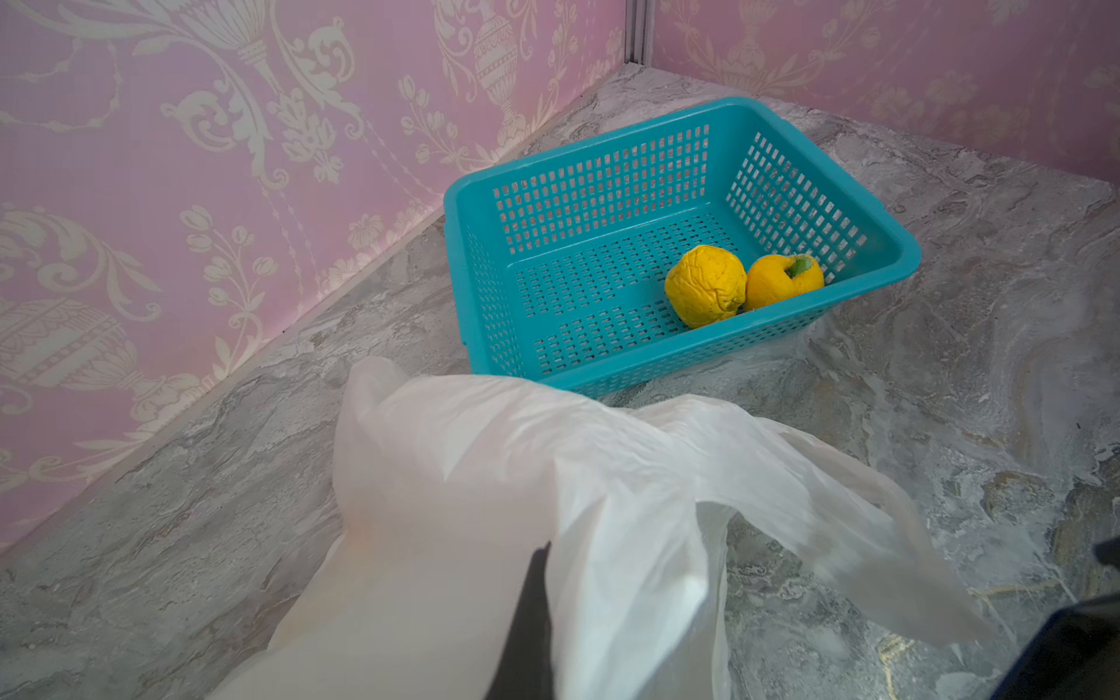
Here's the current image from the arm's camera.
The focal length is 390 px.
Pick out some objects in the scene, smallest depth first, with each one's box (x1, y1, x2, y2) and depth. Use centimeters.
yellow fruit: [746, 255, 824, 310], 35.4 cm
yellow fruit: [665, 245, 747, 328], 36.5 cm
teal plastic basket: [445, 98, 921, 396], 47.9 cm

